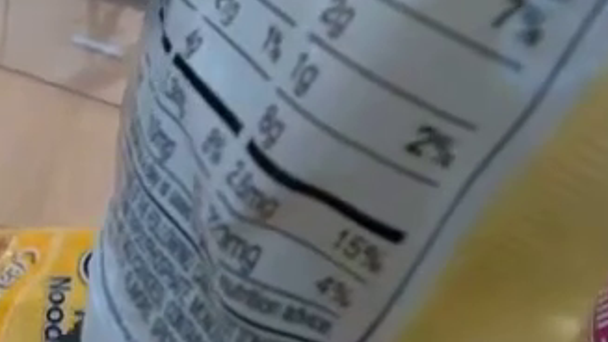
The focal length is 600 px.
Is the camera more than 10cm away from the spot at pixel <149, 220>? Write 1 for yes and 0 for no.
0
Estimate how far from the lens the spot at pixel <372, 235> is. In cm, please.
5.6cm
What's the distance to the spot at pixel <110, 97> from the camera position? In cm, please.
36.8cm
